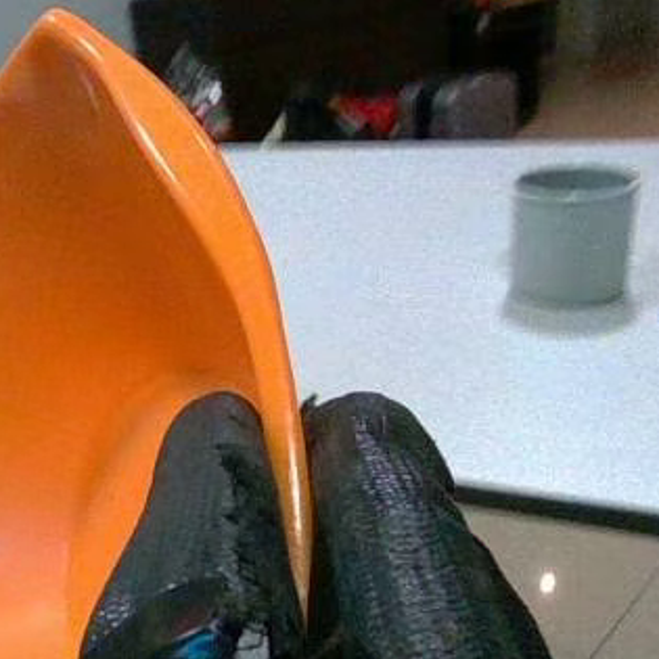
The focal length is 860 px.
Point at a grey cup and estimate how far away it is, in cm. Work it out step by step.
Location: (578, 208)
Opposite edges: (513, 229), (628, 238)
Span in the image = sqrt((628 - 513)^2 + (238 - 229)^2) = 115 px
True span: about 6.6 cm
Distance = focal length * true span / span in the image = 860 * 6.6 / 115 = 49.4 cm
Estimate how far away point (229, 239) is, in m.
0.091
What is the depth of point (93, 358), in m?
0.175
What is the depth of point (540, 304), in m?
0.527
